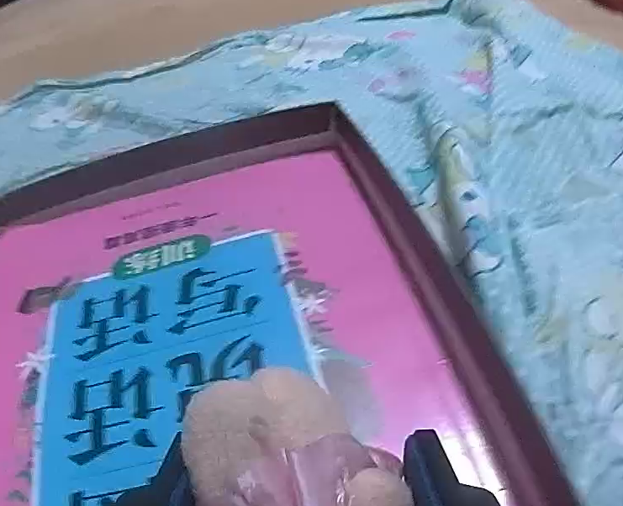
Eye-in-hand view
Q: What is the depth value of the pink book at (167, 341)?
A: I'd estimate 203 millimeters.
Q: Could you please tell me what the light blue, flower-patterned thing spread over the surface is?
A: A piece of cloth
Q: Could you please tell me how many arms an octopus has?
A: Eight arms
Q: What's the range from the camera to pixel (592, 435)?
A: 144 millimeters from the camera.
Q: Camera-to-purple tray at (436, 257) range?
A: It's roughly 184 millimeters from the lens.
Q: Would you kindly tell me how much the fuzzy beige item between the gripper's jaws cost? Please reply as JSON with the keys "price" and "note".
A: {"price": null, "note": "The price can't be determined from the photo."}
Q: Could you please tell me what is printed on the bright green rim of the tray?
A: The tray's rim is actually a dark maroon-brown, not bright green, and no printing is visible on it.
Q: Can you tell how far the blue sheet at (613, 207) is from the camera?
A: Around 230 millimeters.
